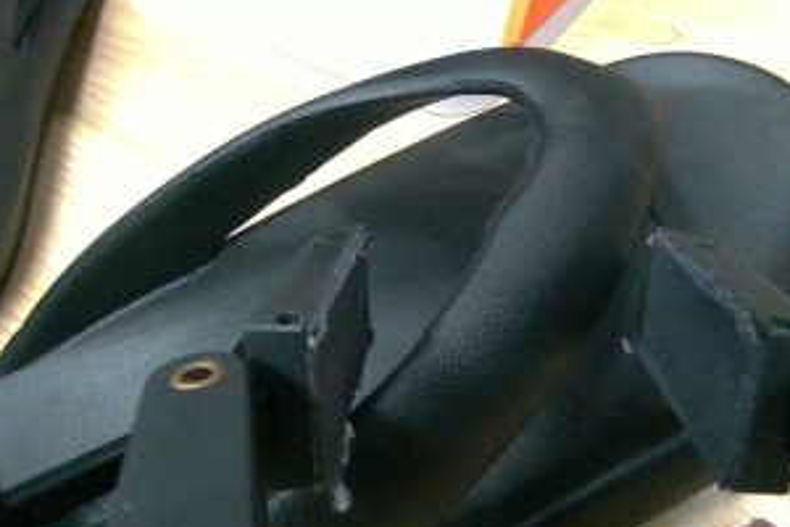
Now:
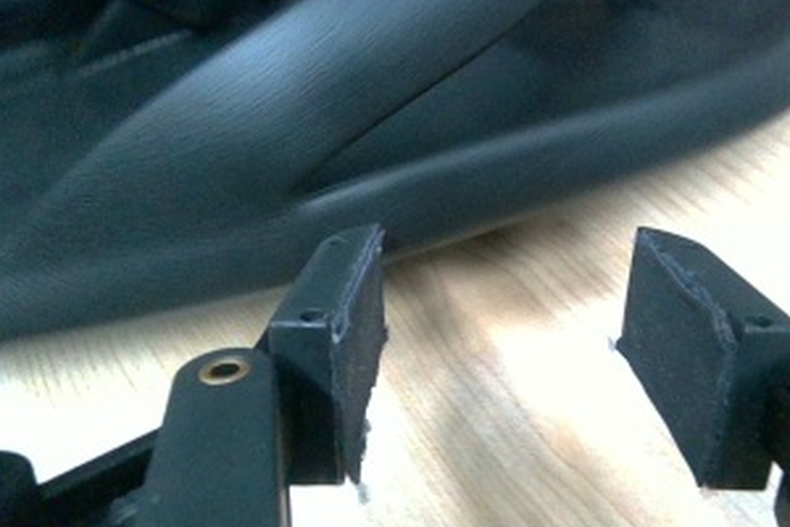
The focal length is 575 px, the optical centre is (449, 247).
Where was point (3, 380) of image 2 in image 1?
out of view
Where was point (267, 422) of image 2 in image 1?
on the gripper
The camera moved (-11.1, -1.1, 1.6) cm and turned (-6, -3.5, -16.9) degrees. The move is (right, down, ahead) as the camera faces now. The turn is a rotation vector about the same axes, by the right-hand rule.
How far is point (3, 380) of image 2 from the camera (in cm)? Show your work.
Match in image 1: out of view, so can't triangulate
Depth: about 13.9 cm
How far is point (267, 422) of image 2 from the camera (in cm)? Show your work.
Match in image 1: it moves with the camera, so can't triangulate
Depth: about 5.8 cm
